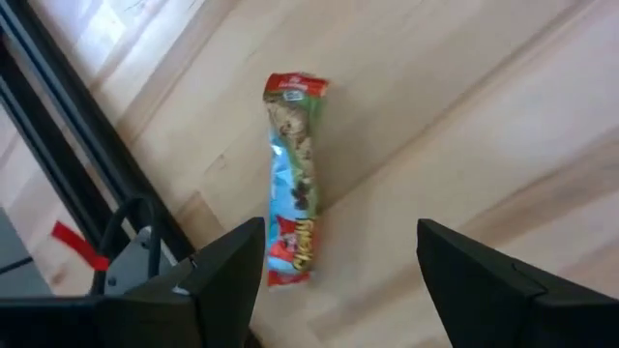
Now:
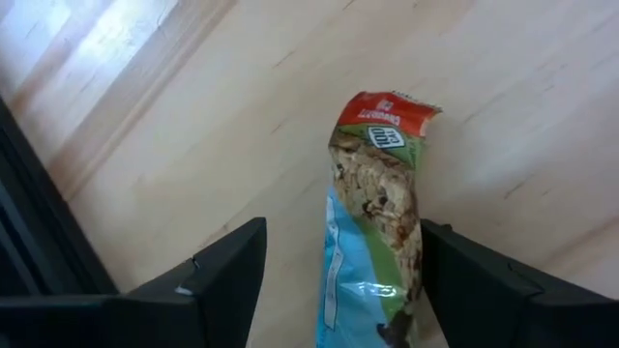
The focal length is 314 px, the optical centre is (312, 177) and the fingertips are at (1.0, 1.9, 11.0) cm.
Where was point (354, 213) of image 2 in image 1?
[278, 134]
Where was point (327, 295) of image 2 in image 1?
[272, 182]
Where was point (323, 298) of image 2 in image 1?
[271, 184]
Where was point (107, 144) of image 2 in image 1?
[150, 112]
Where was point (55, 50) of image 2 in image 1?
[116, 53]
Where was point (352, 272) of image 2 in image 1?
[281, 166]
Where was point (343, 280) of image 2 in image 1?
[278, 171]
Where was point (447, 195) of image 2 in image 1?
[336, 127]
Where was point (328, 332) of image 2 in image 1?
[273, 201]
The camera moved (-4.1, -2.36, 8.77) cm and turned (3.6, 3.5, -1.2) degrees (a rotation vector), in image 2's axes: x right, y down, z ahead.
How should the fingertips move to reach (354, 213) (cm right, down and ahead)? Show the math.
Match in image 1: (278, 134)
Lens distortion: small
Corrected for the turn = (278, 134) rotated by (-3.6, -3.5, 1.2) degrees = (259, 153)
Disparity in x = 259 - 354 = -95 px
Pixels from centre = 259 - 312 = -53 px
Depth = (focal length * move right - pixels from centre * move ahead) / disparity = (314 * (-4.1) - (-53) * 8.77) / (-95) = (-1287.4 - (-464.81)) / (-95) = -822.59 / (-95) = 8.7 cm
Right of the camera = (x - centre x) * depth / focal length = (354 - 312) * 8.7 / 314 = 1.2 cm
Down from the camera = (y - centre y) * depth / focal length = (213 - 177) * 8.7 / 314 = 1.0 cm
Offset = (right, down, depth) - fingertips = (1.2, 1.0, 8.7) - (1.0, 1.9, 11.0) = (0.2, -0.9, -2.3) cm
If I closed now, would that point be between the fingertips? maybe
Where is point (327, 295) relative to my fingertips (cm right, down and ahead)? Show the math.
Match in image 1: (272, 182)
Lens distortion: small
Corrected for the turn = (272, 182) rotated by (-3.6, -3.5, 1.2) degrees = (252, 201)
Disparity in y = 201 - 295 = -94 px
Pixels from centre = 201 - 177 = 24 px
Depth = (focal length * move down - pixels from centre * move ahead) / disparity = (314 * (-2.36) - 24 * 8.77) / (-94) = (-741.04 - 210.48) / (-94) = -951.52 / (-94) = 10.1 cm
Right of the camera = (x - centre x) * depth / focal length = (327 - 312) * 10.1 / 314 = 0.5 cm
Down from the camera = (y - centre y) * depth / focal length = (295 - 177) * 10.1 / 314 = 3.8 cm
Offset = (right, down, depth) - fingertips = (0.5, 3.8, 10.1) - (1.0, 1.9, 11.0) = (-0.5, 1.9, -0.9) cm
If I closed now, would that point be between the fingertips? maybe
